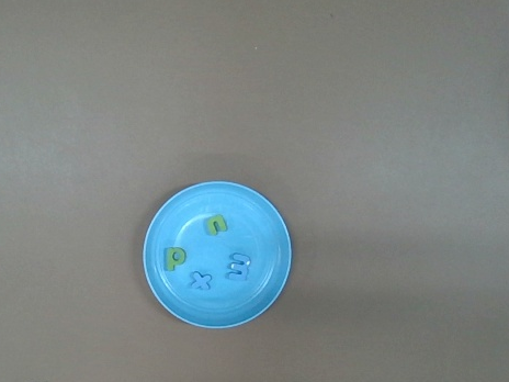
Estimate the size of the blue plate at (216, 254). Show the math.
Real size: about 19.8 cm
Edge pixels: (144, 254), (291, 254)
Apparent size = 291 - 144 = 147 px
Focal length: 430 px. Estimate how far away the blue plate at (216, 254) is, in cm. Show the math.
Depth = focal length * real size / apparent size = 430 * 19.8 / 147 = 57.9 cm
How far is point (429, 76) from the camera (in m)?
0.583
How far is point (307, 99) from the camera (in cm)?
57.8
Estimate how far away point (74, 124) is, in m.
0.564
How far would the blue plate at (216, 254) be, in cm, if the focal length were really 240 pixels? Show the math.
Depth = focal length * real size / apparent size = 240 * 19.8 / 147 = 32.3 cm
